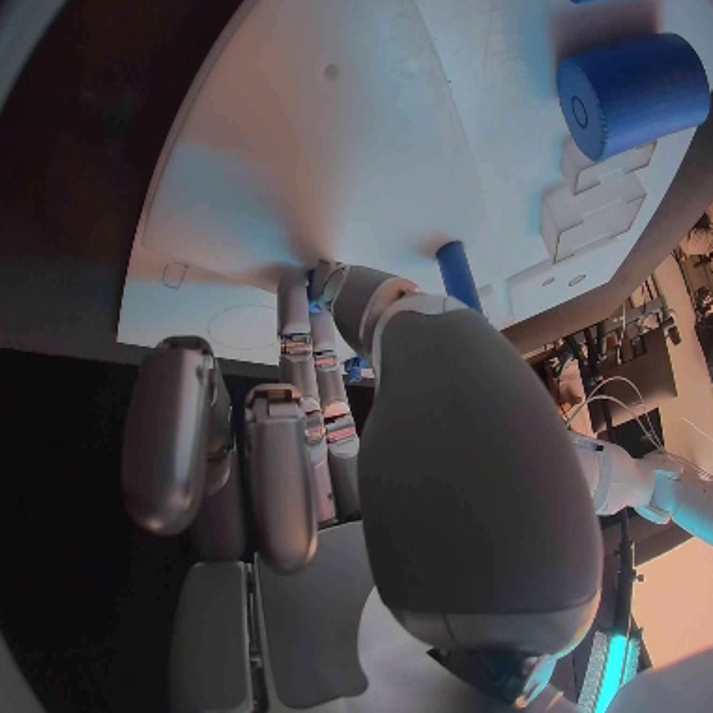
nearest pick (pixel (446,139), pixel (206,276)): pixel (446,139)
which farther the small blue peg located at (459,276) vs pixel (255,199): small blue peg located at (459,276)
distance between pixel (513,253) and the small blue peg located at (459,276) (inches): 3.2
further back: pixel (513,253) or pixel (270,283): pixel (513,253)
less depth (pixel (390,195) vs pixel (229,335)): pixel (390,195)
